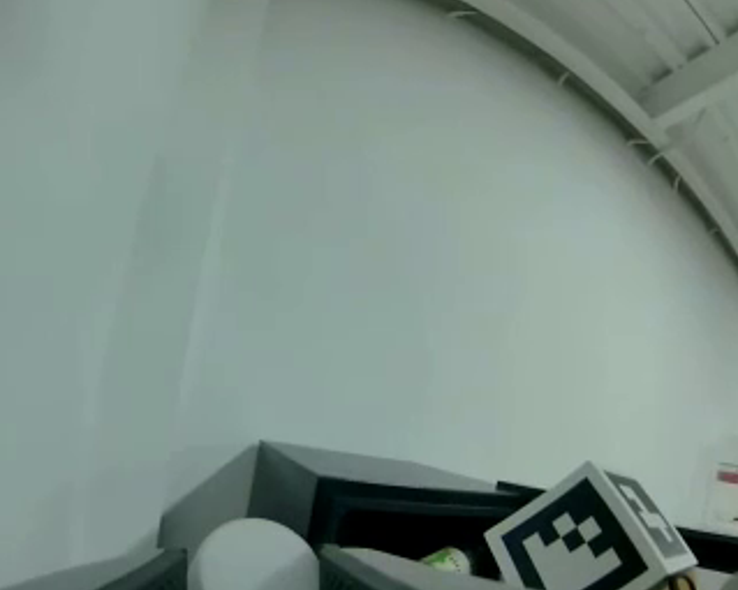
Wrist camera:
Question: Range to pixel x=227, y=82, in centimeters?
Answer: Around 78.6 cm.

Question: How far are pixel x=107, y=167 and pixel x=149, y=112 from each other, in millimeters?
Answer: 219 mm or so.

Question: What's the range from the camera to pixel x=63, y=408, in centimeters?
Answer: About 33.8 cm.

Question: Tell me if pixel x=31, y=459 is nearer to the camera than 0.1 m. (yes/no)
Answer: No.

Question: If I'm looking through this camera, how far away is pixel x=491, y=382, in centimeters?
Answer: Around 94.1 cm.

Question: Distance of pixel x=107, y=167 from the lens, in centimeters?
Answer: Around 42.1 cm.

